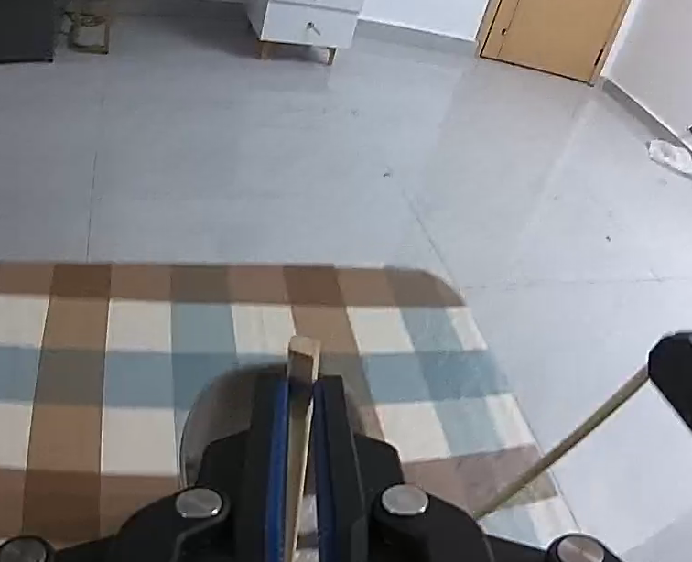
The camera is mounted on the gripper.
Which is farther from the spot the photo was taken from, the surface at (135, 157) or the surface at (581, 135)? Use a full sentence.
Depth comparison of the surface at (135, 157) and the surface at (581, 135): the farther is the surface at (581, 135).
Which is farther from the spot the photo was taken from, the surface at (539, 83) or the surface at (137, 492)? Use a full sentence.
Depth comparison of the surface at (539, 83) and the surface at (137, 492): the farther is the surface at (539, 83).
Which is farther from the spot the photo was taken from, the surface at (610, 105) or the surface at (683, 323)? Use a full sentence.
Depth comparison of the surface at (610, 105) and the surface at (683, 323): the farther is the surface at (610, 105).
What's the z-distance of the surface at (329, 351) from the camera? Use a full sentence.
The surface at (329, 351) has a depth from the camera of 0.57 m.
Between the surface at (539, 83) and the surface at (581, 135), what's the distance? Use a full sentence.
From the surface at (539, 83) to the surface at (581, 135) it is 0.54 m.
